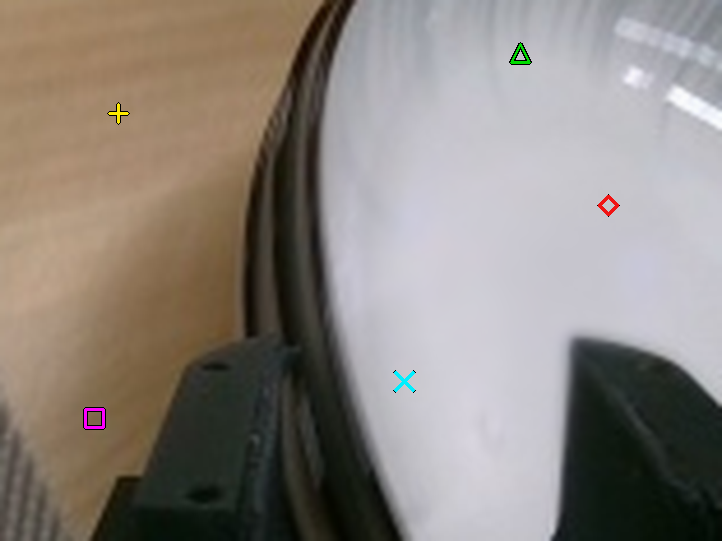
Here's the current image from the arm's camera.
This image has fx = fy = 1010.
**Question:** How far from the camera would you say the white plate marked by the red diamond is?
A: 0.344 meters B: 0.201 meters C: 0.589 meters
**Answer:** B

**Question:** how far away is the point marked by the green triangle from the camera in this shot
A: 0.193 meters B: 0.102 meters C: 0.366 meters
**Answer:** A

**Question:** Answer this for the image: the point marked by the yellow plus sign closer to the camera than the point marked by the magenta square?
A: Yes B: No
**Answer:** B

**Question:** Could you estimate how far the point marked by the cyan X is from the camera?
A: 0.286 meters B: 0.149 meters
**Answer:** B

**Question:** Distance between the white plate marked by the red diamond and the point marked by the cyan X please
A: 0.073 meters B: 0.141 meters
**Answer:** A

